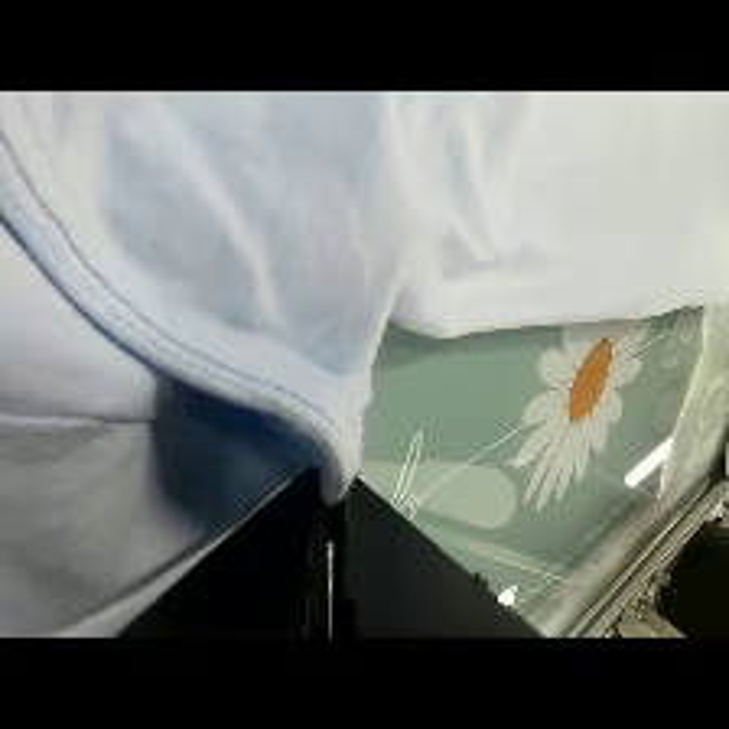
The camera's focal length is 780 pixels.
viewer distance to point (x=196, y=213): 14.6 cm
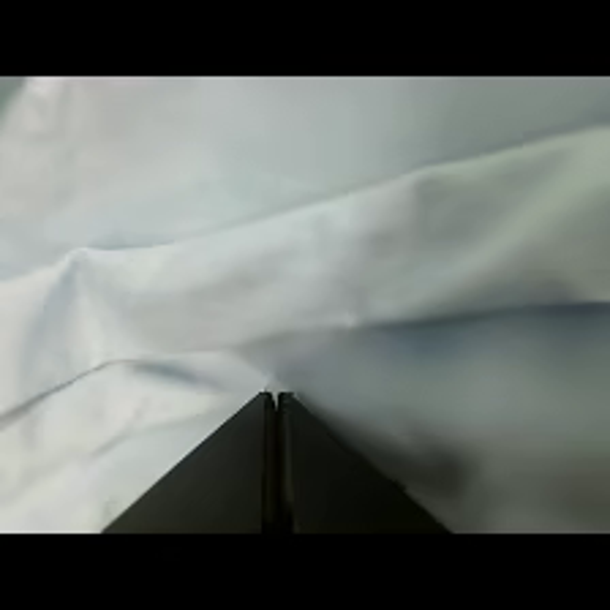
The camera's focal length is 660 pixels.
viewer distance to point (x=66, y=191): 19.1 cm
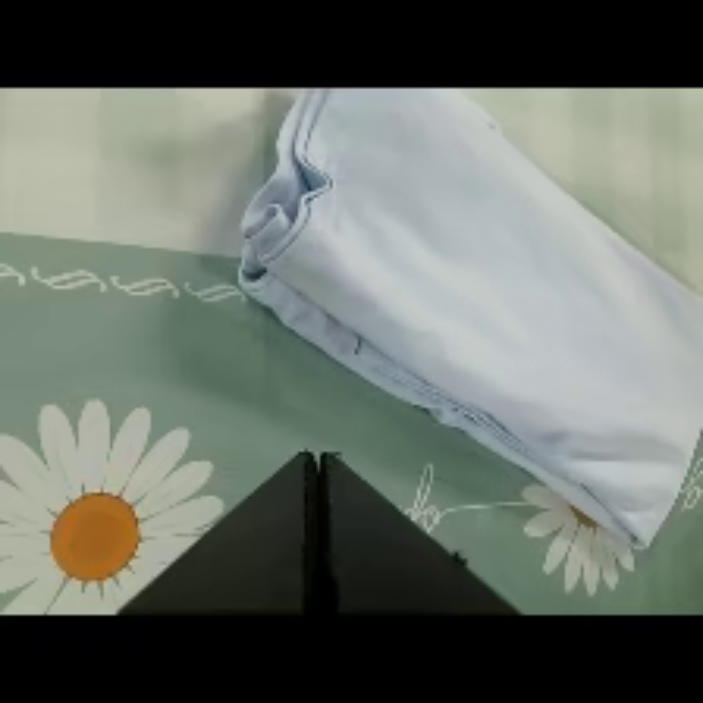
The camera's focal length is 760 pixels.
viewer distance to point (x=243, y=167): 38.5 cm
